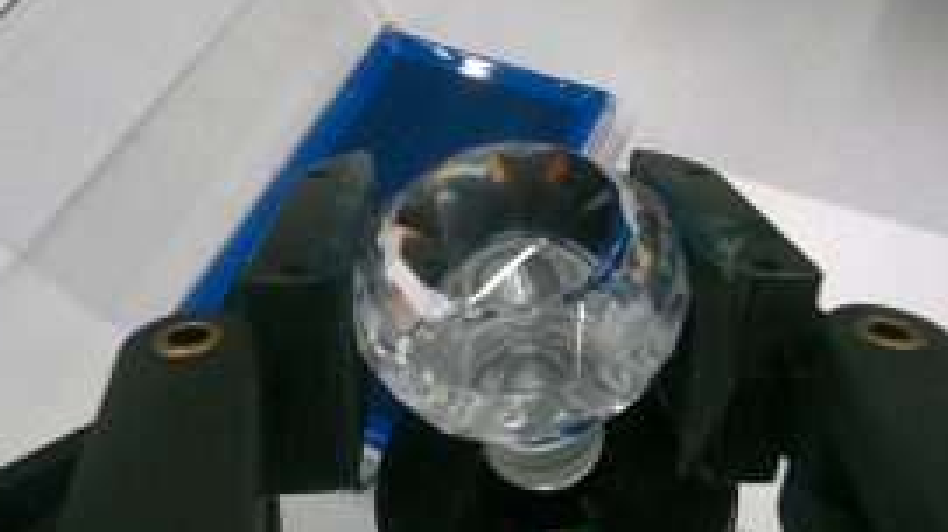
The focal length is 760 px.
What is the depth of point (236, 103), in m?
0.231
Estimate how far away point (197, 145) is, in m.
0.223
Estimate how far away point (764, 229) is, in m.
0.091
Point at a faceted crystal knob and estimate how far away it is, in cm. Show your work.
Location: (519, 281)
Edges: (388, 203), (646, 384)
Size in the image = √((646 - 388)² + (384 - 203)²) = 315 px
Actual size ≈ 3.9 cm
Distance from the camera = focal length · actual size / size in the image = 760 · 3.9 / 315 = 9.4 cm
